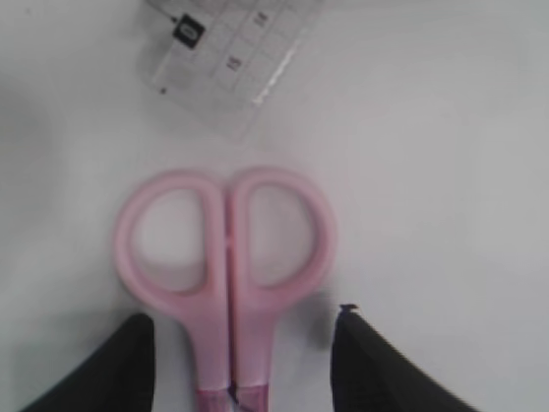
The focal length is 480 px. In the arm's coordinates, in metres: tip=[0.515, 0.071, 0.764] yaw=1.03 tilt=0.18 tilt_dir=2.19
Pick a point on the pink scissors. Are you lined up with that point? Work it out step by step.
Pink scissors: pixel (228, 315)
Spot straight below the gripper: (243, 347)
Gap right in the image ≈ -0.003 m
Gap up in the image ≈ 0.009 m
Image right, in the arm's axes = (cos(yaw), sin(yaw)) = (cos(1.03), sin(1.03)) = (0.515, 0.857)
Image up, in the arm's axes = (-sin(yaw), cos(yaw)) = (-0.857, 0.515)
Move = gap right * image right + gap up * image up = -0.003 * (0.515, 0.857) + 0.009 * (-0.857, 0.515) = (-0.009, 0.002) m
Goal = tip + move = (0.515, 0.071) + (-0.009, 0.002) = (0.506, 0.073) m
Length of the move = sqrt((-0.009)^2 + 0.002^2) = 0.009 m
Lined up (within 0.02 m)? 0.009 < 0.02, so yes
